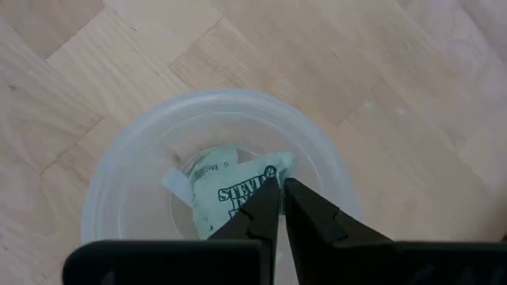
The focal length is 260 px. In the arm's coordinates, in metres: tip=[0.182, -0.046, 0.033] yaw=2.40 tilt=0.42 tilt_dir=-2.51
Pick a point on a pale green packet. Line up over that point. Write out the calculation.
Pale green packet: pixel (224, 189)
Going straight down, the gripper lands at: (264, 177)
Error right in the picture ≈ -0.024 m
Error up in the picture ≈ -0.003 m
Picture right, in the arm's axes = (cos(yaw), sin(yaw)) = (cos(2.40), sin(2.40)) = (-0.737, 0.675)
Picture up, in the arm's axes = (-sin(yaw), cos(yaw)) = (-0.675, -0.737)
Move = error right × picture right + error up × picture up = -0.024 × (-0.737, 0.675) + (-0.003) × (-0.675, -0.737) = (0.020, -0.014) m
New position = tip + move = (0.182, -0.046) + (0.020, -0.014) = (0.202, -0.060) m
Distance to move = √(0.020² + (-0.014)²) = 0.024 m
Lined up to begin with (within 0.02 m)? 0.024 ≥ 0.02, so no
